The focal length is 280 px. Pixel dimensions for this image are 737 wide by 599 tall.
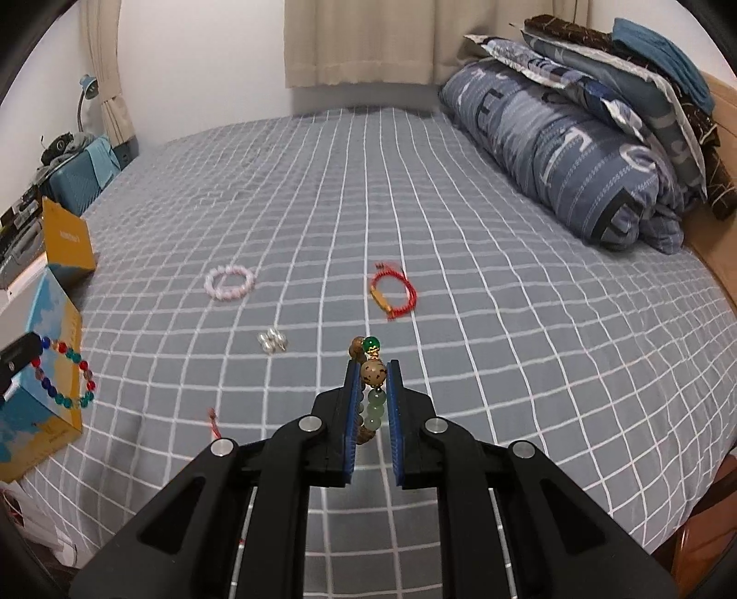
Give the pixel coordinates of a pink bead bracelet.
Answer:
(226, 296)

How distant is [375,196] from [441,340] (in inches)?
14.01

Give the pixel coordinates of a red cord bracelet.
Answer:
(380, 297)

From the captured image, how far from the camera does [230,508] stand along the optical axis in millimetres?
47

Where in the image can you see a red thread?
[213, 422]

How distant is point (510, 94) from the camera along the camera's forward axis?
1.716ft

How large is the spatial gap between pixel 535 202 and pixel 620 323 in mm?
383

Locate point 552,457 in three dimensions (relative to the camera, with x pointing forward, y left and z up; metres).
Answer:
(0.191, -0.158, -0.141)

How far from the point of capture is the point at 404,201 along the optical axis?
0.516 metres

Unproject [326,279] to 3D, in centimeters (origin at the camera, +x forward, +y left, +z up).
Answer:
(34.8, 6.2, 2.5)

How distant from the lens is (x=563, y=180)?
1.350 feet

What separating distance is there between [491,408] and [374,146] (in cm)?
76.0

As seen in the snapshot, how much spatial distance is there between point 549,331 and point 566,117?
463 mm

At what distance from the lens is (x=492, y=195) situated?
0.557m

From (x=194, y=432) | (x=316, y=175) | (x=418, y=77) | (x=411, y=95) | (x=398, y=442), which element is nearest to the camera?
(x=398, y=442)

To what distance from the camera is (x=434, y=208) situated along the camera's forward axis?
494mm

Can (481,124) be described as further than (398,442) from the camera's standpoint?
Yes

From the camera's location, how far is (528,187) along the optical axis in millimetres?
552

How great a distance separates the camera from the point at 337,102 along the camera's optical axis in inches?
36.03
